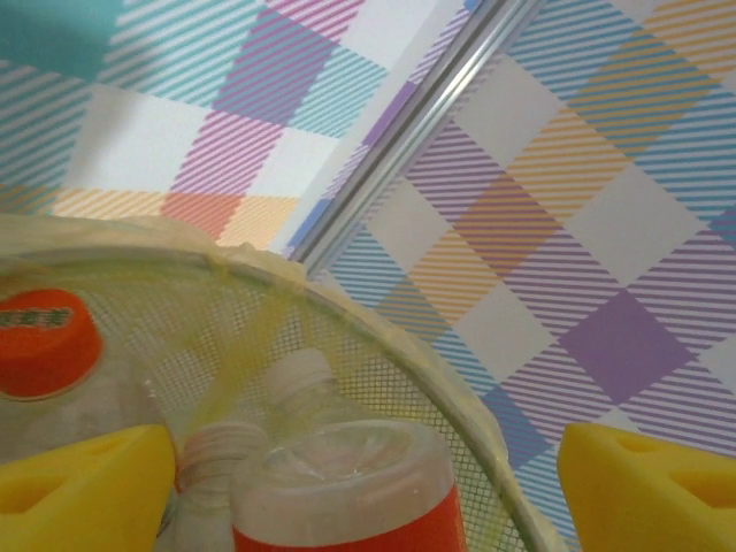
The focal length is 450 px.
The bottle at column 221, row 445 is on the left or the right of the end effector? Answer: For the bottle at column 221, row 445, it's left.
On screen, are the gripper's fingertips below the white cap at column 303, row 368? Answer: Yes.
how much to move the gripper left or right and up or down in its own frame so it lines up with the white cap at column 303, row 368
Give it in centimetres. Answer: It's 2.9 cm to the left and 6.3 cm down.
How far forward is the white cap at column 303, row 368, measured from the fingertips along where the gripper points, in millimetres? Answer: About 110 mm along the axis.
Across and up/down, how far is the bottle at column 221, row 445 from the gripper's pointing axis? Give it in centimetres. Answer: Aligning the claw with the bottle at column 221, row 445 in the end effector's frame takes 6.2 cm to the left and 8.0 cm down.
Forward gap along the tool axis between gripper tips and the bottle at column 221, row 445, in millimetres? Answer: 76 mm in the pointing direction.
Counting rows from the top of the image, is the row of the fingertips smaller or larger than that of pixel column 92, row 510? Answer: The row number is smaller for the fingertips.
